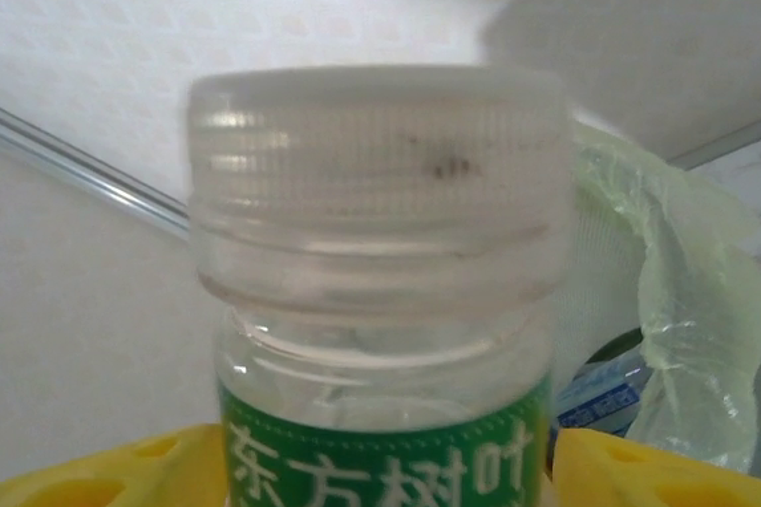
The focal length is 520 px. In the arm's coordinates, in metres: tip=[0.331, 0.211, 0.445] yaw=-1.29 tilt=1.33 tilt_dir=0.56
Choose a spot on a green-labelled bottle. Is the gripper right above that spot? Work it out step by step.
Green-labelled bottle: pixel (381, 328)
Spot straight below the gripper: (390, 454)
Error right in the image: about 0.013 m
Error up in the image: about 0.014 m
Image right, in the arm's axes = (cos(yaw), sin(yaw)) = (cos(-1.29), sin(-1.29)) = (0.277, -0.961)
Image up, in the arm's axes = (-sin(yaw), cos(yaw)) = (0.961, 0.277)
Move = error right * image right + error up * image up = 0.013 * (0.277, -0.961) + 0.014 * (0.961, 0.277) = (0.017, -0.009) m
Goal = tip + move = (0.331, 0.211) + (0.017, -0.009) = (0.348, 0.202) m
Distance to move = sqrt(0.017^2 + (-0.009)^2) = 0.019 m
Lined up (within 0.02 m)? 0.019 < 0.02, so yes
